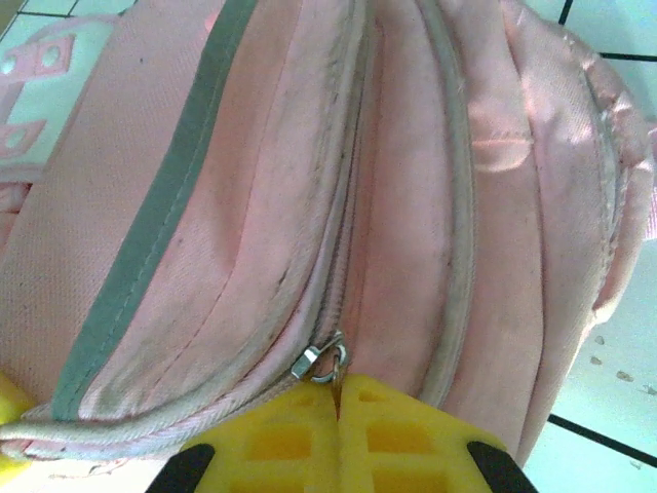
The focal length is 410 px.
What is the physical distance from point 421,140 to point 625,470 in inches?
6.43

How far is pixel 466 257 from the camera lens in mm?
122

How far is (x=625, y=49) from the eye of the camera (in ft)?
0.75

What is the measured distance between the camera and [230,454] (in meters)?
0.06

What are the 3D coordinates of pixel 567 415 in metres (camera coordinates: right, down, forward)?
(0.108, 0.075, 0.182)

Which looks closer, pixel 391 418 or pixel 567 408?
pixel 391 418

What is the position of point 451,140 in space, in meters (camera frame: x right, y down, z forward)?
(0.040, -0.036, 0.132)

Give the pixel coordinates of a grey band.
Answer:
(155, 236)

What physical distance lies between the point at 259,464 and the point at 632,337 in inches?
7.66

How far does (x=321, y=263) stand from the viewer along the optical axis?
0.326 feet

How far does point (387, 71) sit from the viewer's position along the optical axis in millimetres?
148

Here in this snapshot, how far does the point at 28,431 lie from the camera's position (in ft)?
0.32

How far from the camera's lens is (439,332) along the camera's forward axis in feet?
0.39

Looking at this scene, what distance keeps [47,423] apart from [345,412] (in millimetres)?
78

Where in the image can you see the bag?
[482, 205]

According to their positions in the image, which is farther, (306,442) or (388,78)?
(388,78)

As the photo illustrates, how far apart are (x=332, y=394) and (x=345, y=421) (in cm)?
1.1

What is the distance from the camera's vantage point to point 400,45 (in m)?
0.15

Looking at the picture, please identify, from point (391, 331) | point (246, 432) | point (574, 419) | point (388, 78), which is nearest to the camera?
point (246, 432)
